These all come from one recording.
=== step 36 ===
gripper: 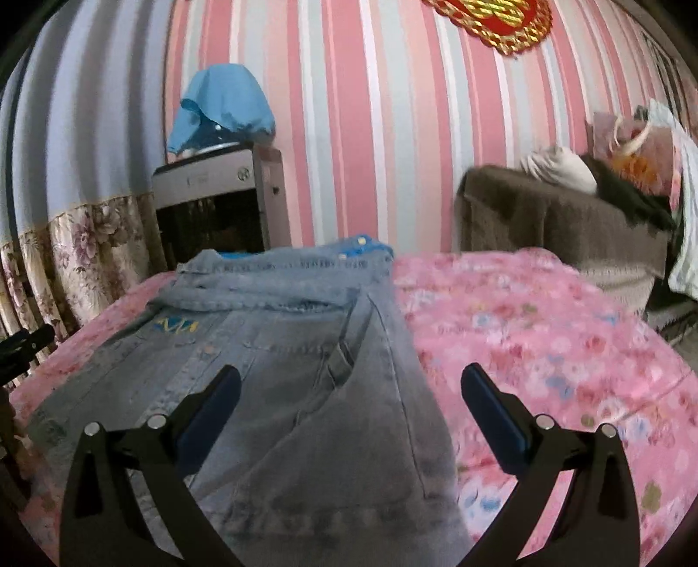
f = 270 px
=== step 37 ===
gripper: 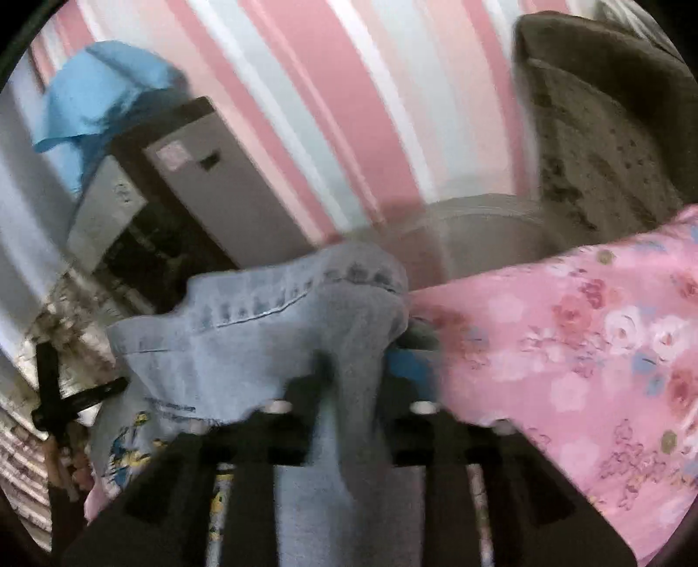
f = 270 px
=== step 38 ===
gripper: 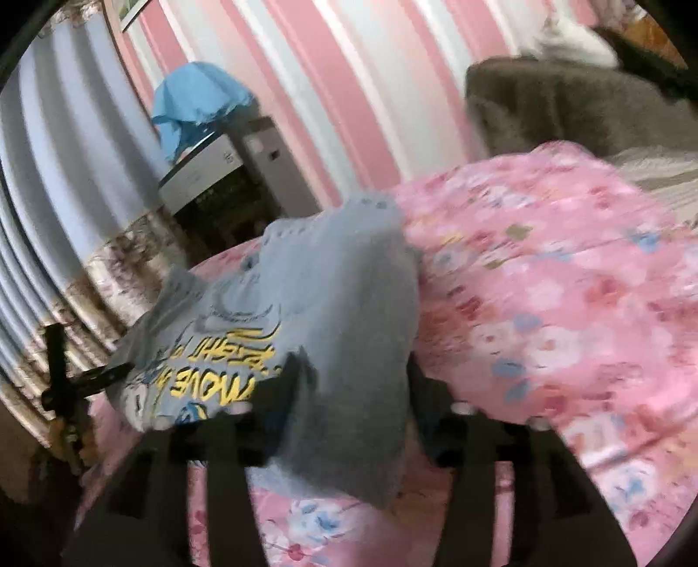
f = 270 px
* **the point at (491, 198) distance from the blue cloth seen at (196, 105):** 32.1 in
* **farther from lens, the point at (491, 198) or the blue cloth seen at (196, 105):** The blue cloth seen at (196, 105)
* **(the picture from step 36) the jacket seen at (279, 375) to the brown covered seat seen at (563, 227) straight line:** 26.0 in
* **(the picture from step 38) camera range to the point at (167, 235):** 32.2 in
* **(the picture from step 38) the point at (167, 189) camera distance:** 26.6 in
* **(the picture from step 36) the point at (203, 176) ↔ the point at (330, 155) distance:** 18.3 in
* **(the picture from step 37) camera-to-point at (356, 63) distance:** 15.7 in
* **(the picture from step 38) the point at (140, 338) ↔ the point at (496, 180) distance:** 22.0 in
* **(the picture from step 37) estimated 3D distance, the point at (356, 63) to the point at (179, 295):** 24.3 in
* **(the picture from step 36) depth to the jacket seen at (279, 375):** 9.5 in
